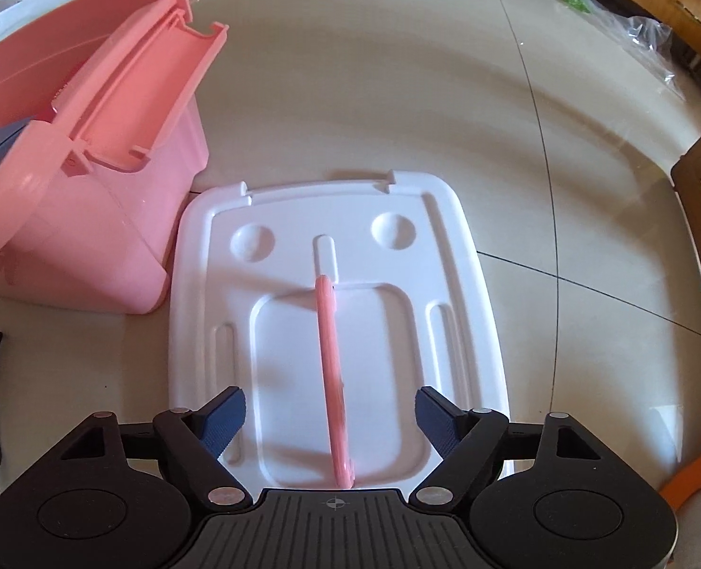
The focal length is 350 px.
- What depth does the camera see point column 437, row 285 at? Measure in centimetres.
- Somewhere near 20.6 centimetres.
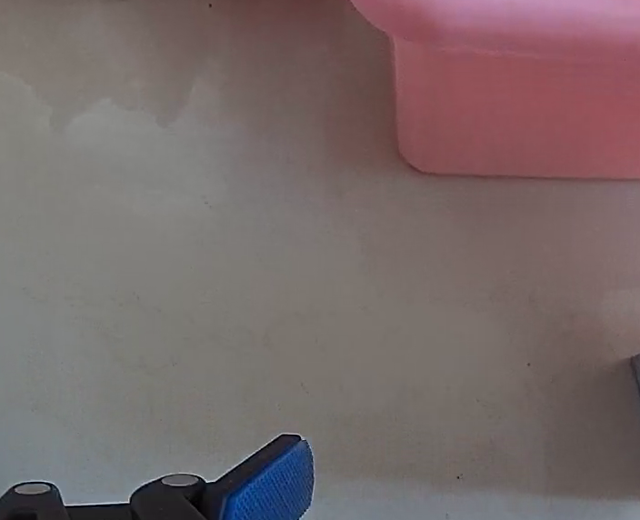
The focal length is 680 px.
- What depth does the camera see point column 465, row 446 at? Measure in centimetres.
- Somewhere near 27.3 centimetres.
